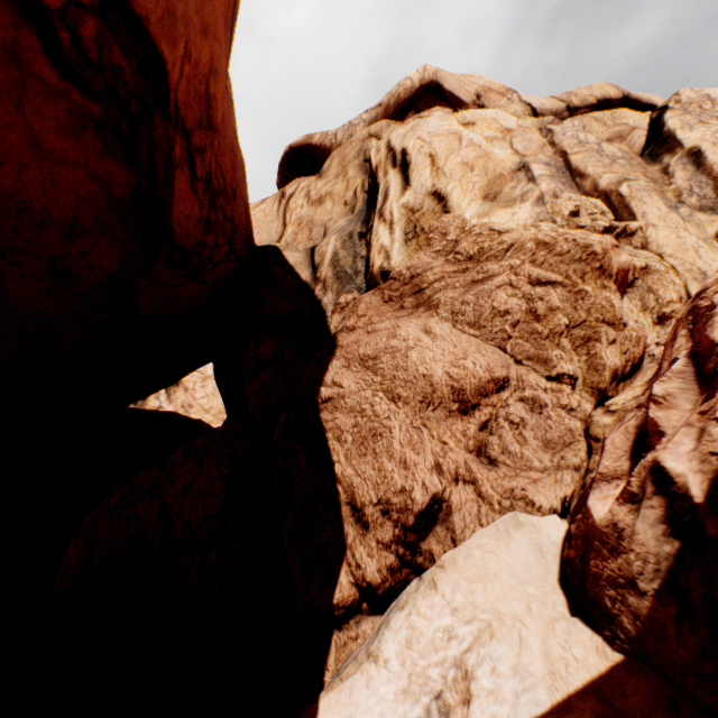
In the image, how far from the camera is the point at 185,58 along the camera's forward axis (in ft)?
15.9

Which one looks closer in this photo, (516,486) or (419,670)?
(419,670)

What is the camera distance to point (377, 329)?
16.0 feet

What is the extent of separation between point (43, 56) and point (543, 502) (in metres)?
6.43

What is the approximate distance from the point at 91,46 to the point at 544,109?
51.5 ft

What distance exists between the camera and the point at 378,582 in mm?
3453

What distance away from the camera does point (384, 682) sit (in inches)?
108

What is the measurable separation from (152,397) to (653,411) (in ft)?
105

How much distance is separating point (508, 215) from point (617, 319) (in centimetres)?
251

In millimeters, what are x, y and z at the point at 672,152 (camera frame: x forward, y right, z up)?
(7219, 6305, 4162)

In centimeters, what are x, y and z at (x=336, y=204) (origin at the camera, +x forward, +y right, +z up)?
(953, -61, 410)

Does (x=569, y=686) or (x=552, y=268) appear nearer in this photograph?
(x=569, y=686)

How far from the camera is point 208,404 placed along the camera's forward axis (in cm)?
3109

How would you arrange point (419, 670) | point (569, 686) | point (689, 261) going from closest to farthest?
point (569, 686) → point (419, 670) → point (689, 261)

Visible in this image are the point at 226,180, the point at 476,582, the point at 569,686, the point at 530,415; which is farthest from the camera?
the point at 226,180

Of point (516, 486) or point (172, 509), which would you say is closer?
point (516, 486)

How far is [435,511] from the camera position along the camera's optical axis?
11.5 ft

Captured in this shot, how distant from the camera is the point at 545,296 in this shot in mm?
4043

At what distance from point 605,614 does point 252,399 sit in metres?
4.84

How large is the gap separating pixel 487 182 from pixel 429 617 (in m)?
6.55

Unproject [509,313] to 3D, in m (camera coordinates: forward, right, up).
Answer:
(4.14, 1.74, 0.52)

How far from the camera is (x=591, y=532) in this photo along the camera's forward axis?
2438 mm

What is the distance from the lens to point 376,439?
3805mm
